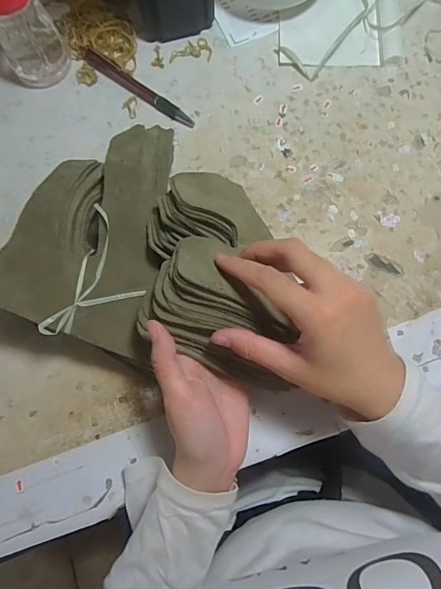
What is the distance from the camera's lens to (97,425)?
0.332 m

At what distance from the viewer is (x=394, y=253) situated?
1.187 feet

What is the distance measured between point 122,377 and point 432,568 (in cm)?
24.3

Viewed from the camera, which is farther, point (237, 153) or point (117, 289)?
point (237, 153)

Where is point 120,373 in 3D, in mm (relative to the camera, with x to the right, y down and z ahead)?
(-84, 66, 342)

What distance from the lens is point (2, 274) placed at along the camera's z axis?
30.6cm

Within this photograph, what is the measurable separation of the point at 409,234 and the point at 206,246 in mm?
195

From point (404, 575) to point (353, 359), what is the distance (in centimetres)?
10.9

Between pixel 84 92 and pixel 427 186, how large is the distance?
13.76 inches

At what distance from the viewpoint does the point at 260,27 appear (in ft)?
1.419

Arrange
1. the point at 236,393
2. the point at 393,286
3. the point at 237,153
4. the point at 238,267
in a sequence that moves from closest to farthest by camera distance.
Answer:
the point at 238,267, the point at 236,393, the point at 393,286, the point at 237,153

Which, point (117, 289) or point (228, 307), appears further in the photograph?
point (117, 289)

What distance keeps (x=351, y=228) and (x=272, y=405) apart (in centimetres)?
17.3

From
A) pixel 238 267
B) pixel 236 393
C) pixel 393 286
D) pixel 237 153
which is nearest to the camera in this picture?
pixel 238 267

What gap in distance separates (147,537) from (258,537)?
86 mm

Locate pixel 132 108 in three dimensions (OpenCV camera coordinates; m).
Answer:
(-0.089, -0.186, 0.409)

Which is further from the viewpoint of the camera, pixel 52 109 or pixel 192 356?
pixel 52 109

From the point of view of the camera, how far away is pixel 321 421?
0.321 metres

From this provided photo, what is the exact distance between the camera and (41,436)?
33.2 centimetres

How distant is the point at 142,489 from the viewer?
311 millimetres

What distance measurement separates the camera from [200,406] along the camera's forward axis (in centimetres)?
26.6

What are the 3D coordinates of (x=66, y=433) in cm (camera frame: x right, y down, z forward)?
(-12.4, 11.2, 32.9)

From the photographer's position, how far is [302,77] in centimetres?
41.2
